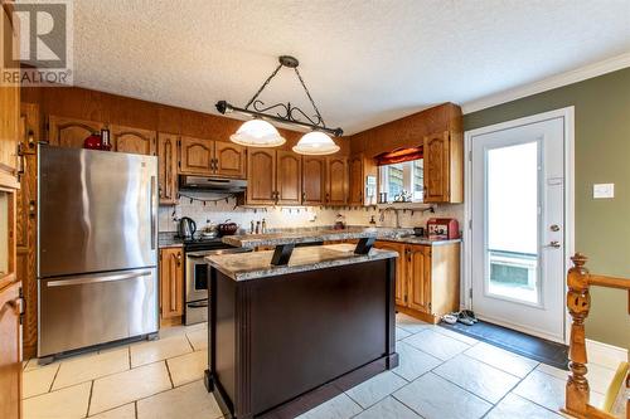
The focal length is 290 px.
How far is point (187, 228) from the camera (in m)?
3.557
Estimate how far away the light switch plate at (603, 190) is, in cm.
250.0
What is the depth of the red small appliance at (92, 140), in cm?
279.1
